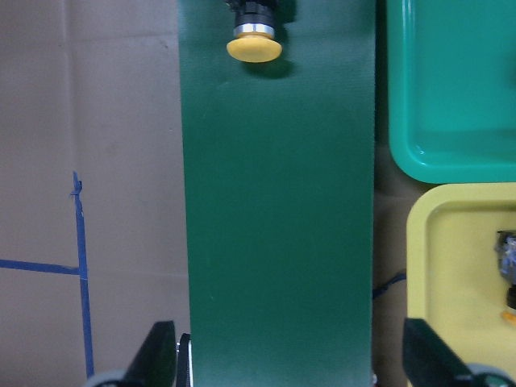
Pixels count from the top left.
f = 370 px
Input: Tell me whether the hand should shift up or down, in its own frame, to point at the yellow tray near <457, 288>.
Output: Down.
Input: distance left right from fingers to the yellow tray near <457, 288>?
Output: 16.5 cm to the right.
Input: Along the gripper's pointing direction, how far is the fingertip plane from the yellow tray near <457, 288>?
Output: 17.0 cm.
